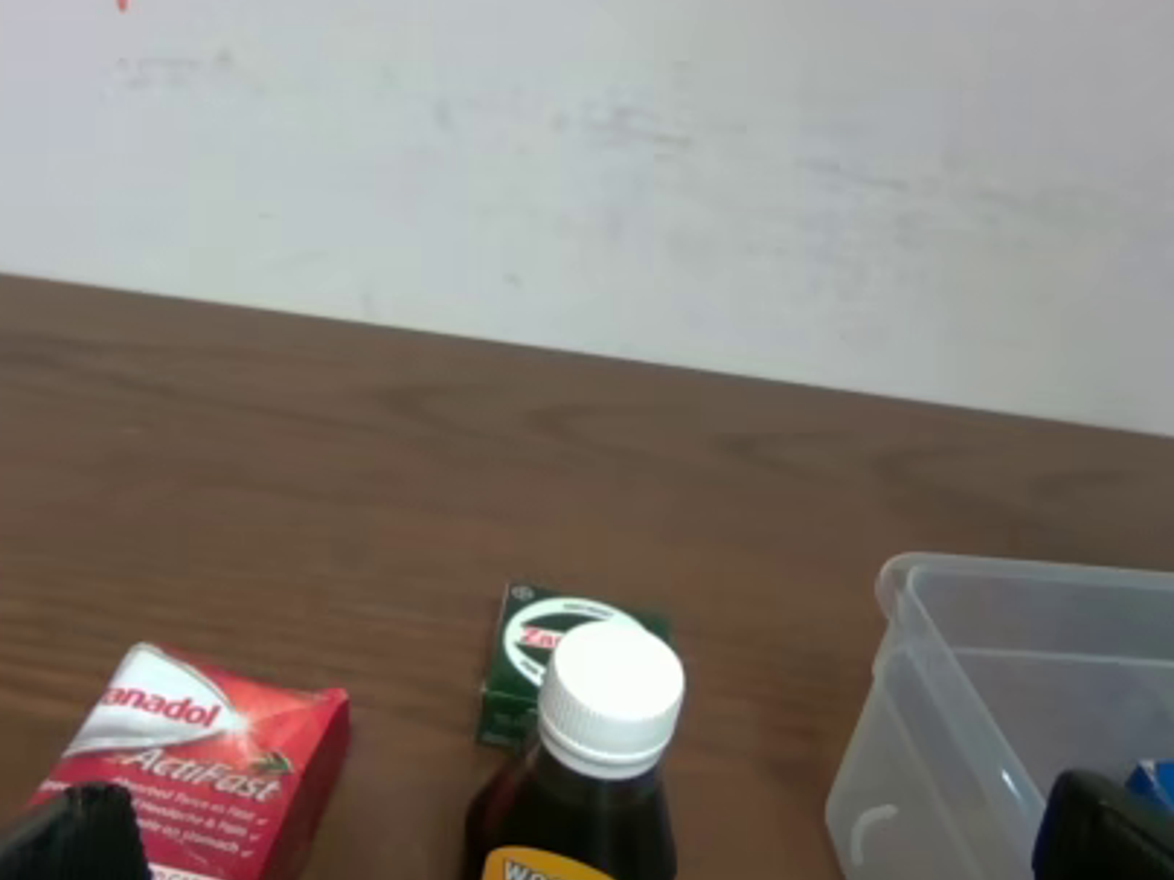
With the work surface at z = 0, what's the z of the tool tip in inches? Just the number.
6.6
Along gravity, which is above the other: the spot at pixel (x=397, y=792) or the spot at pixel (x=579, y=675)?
spot at pixel (x=579, y=675)
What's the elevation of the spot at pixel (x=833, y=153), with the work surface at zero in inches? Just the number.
6.0
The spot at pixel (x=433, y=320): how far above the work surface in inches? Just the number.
0.7
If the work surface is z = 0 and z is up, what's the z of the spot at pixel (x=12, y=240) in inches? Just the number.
1.1
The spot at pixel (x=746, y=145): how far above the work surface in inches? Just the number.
5.9
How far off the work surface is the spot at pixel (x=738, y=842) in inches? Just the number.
0.0
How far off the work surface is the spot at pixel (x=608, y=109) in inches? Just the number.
6.1
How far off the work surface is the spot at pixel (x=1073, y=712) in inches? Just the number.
1.4
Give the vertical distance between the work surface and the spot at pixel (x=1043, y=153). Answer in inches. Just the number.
6.8
